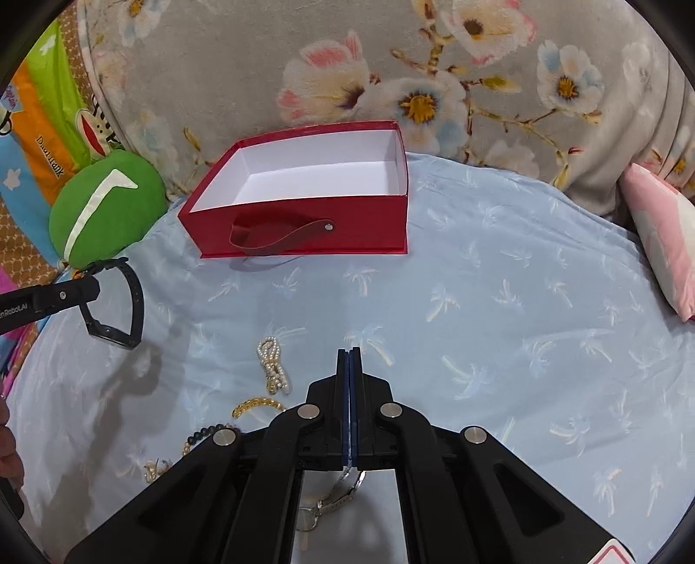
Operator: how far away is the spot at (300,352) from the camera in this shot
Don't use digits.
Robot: twenty-five centimetres
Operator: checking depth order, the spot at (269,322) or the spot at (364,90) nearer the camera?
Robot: the spot at (269,322)
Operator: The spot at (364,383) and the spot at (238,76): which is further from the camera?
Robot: the spot at (238,76)
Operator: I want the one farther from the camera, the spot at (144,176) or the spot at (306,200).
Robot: the spot at (144,176)
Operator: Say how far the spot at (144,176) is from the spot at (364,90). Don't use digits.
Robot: fifty-seven centimetres
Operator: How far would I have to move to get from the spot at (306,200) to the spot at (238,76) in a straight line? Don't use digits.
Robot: thirty-four centimetres
